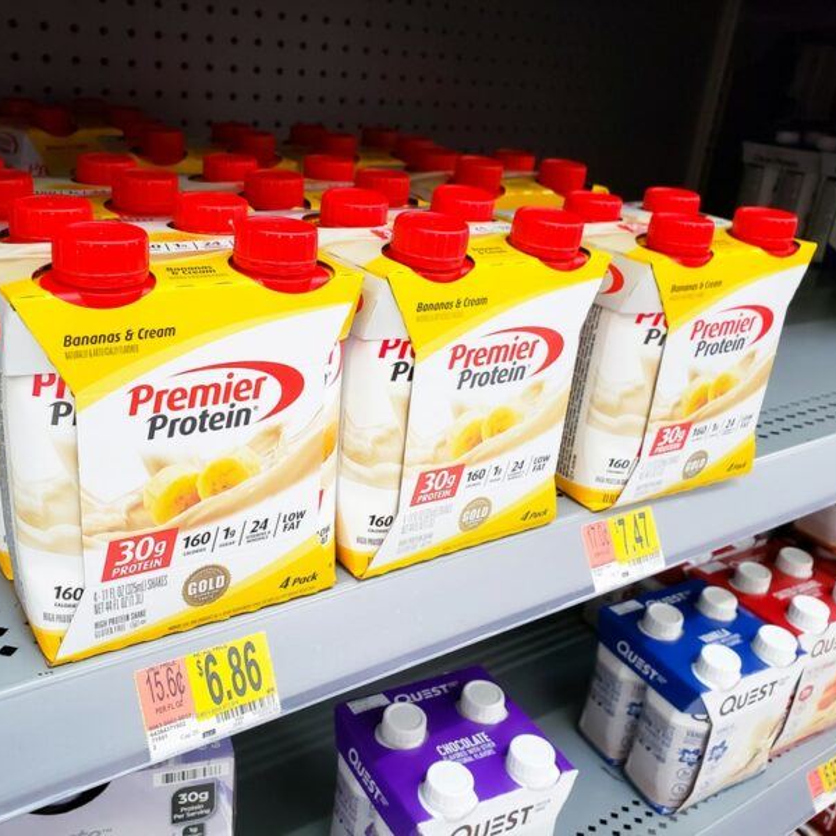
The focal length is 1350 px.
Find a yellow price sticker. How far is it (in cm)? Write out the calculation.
Pixel: (233, 679)
Opposite edges: (192, 698), (272, 659)
Size in the image = sqrt((272 - 192)^2 + (698 - 659)^2) = 89 px
True size ≈ 3.2 cm
Distance = focal length * true size / size in the image = 1350 * 3.2 / 89 = 48.5 cm
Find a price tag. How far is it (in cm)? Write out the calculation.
Pixel: (206, 694)
Opposite edges: (142, 723), (272, 665)
Size in the image = sqrt((272 - 142)^2 + (723 - 665)^2) = 142 px
True size ≈ 5.1 cm
Distance = focal length * true size / size in the image = 1350 * 5.1 / 142 = 48.5 cm
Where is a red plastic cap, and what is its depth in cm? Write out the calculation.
Pixel: (101, 255)
Opposite edges: (53, 255), (148, 257)
Size in the image = sqrt((148 - 53)^2 + (257 - 255)^2) = 95 px
True size ≈ 3.1 cm
Distance = focal length * true size / size in the image = 1350 * 3.1 / 95 = 44.1 cm
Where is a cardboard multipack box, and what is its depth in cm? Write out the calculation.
Pixel: (162, 427)
Opposite edges: (124, 644), (191, 255)
Size in the image = sqrt((191 - 124)^2 + (644 - 255)^2) = 395 px
True size ≈ 13.4 cm
Distance = focal length * true size / size in the image = 1350 * 13.4 / 395 = 45.8 cm
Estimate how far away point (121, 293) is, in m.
0.44
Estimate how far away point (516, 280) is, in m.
0.52
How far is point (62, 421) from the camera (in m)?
0.44
